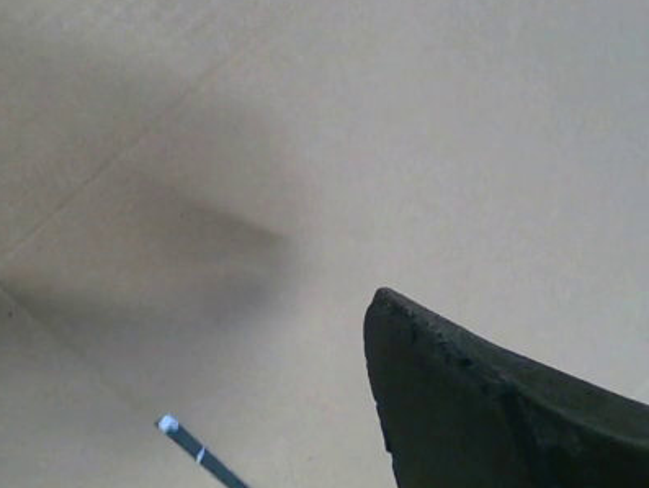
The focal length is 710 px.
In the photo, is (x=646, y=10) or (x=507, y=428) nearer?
(x=507, y=428)

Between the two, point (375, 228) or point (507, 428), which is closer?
point (507, 428)

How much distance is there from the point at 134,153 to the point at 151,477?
0.280 feet

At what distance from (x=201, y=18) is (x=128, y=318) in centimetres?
6.8

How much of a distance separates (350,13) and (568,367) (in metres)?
0.134

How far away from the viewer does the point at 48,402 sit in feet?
0.511

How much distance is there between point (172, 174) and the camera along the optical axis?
15.1 centimetres

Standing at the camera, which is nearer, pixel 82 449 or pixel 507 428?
pixel 507 428

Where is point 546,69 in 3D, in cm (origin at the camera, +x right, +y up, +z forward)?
(5.4, 4.3, 18.9)

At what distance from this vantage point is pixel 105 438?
0.167 m

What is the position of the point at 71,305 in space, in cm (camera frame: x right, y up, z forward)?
(-5.6, -1.4, 15.0)

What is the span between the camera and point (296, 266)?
175 mm

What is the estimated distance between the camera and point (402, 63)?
0.551 ft

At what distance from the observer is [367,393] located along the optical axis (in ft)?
0.663

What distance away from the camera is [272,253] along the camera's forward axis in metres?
0.170

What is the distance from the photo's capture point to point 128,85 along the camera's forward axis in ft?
0.455

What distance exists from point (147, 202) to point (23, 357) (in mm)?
45

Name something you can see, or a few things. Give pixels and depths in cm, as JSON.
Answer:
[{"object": "cardboard", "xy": [466, 66], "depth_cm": 17.7}, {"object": "short slit", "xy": [221, 472], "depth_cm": 18.7}]
